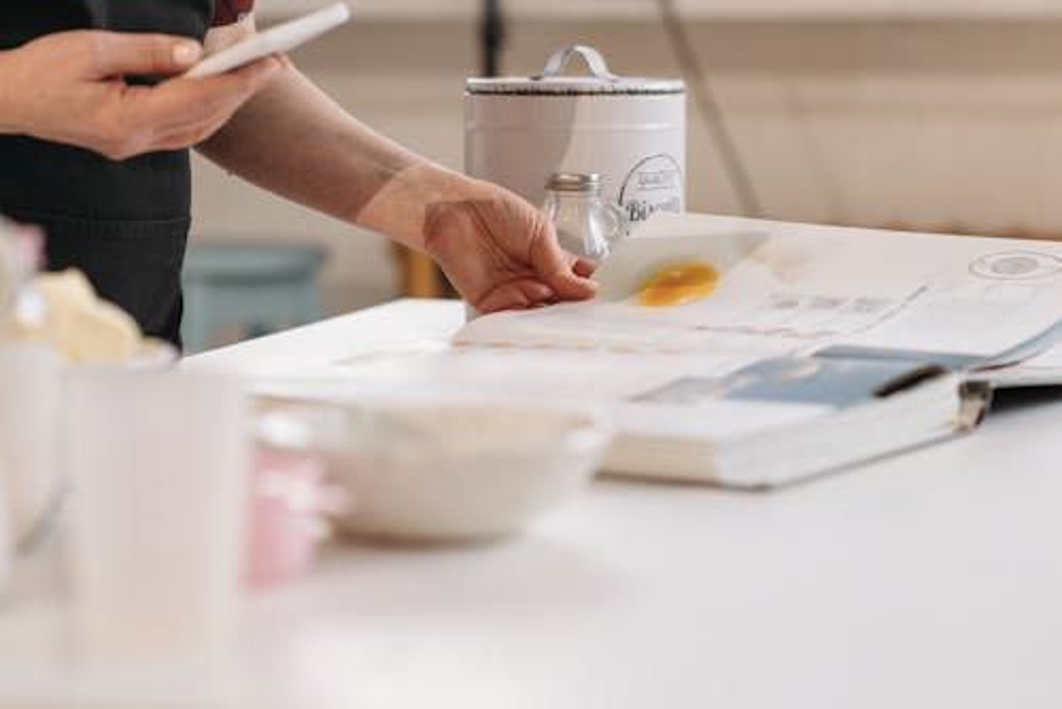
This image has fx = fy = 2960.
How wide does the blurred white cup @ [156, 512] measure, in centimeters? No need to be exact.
7 cm

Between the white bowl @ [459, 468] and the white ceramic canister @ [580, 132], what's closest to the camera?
the white bowl

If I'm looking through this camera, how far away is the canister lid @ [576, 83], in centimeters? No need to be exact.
214 cm

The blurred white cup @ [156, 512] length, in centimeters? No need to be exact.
12 cm

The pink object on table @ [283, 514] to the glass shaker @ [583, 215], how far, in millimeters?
825 mm

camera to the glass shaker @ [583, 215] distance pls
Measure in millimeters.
2113 mm

